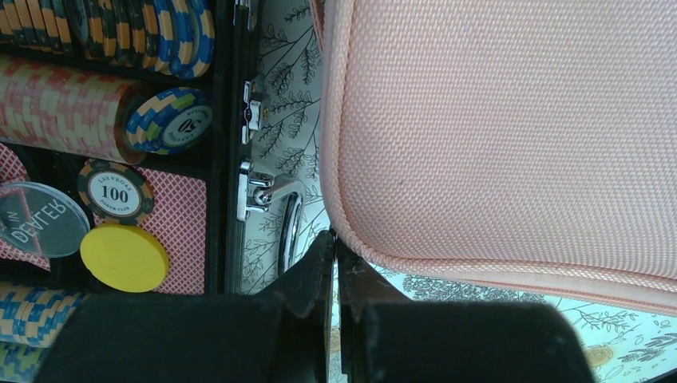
How far from point 187,223 is point 426,52, in cm? A rough figure will do.
Answer:
Looks like 16cm.
How far is point 651,69 from me, looking through this camera, in cm? A rough figure will do.
Answer:
10cm.
Which is nearer in depth, point 589,343 or point 187,223?
Answer:
It's point 187,223.
Are the camera and point 488,55 separated by more than 17cm? Return a boolean.
Answer:
false
Which one is closer up, point 159,250 or point 247,328?
Answer:
Point 247,328 is nearer the lens.
Point 426,52 — depth, in cm? A rough figure will do.
Answer:
It's 9cm away.
